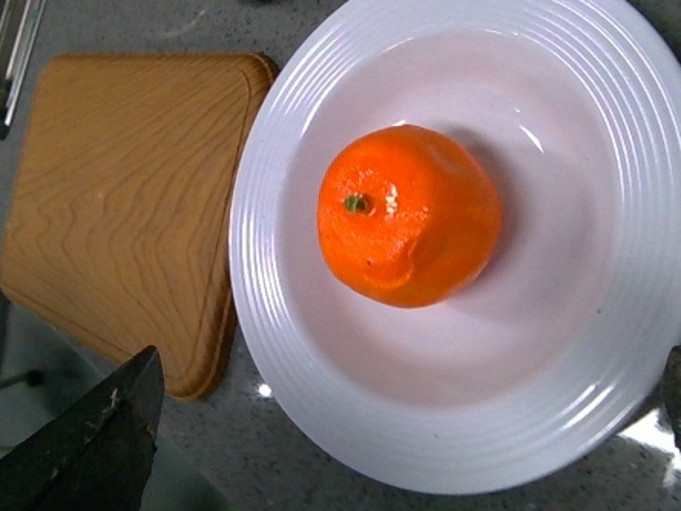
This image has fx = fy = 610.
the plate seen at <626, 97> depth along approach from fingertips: 127 millimeters
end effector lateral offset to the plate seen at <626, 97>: Right: 86 millimeters
